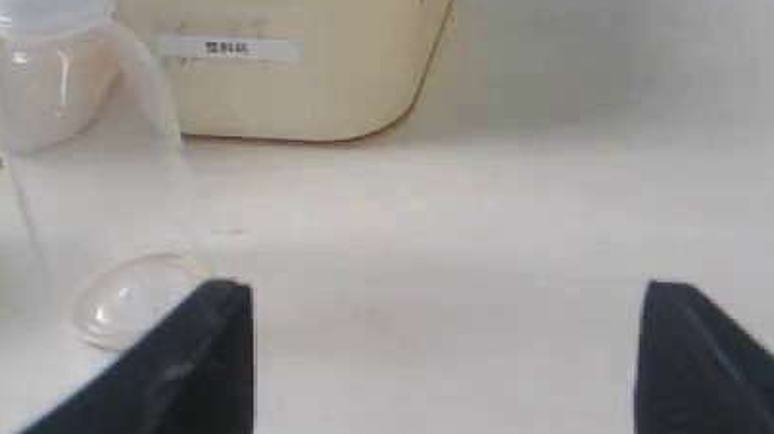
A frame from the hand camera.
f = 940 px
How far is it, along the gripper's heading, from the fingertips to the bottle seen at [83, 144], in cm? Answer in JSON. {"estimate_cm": 20.2}
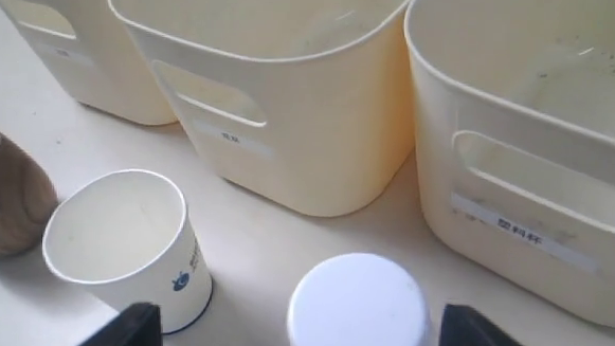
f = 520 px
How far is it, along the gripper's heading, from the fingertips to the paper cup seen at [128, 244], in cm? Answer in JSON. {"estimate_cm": 19.6}
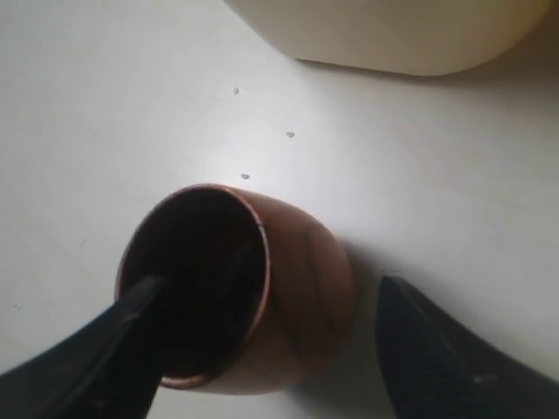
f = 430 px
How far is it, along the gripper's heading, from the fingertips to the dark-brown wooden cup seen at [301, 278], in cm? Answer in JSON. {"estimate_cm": 1.9}
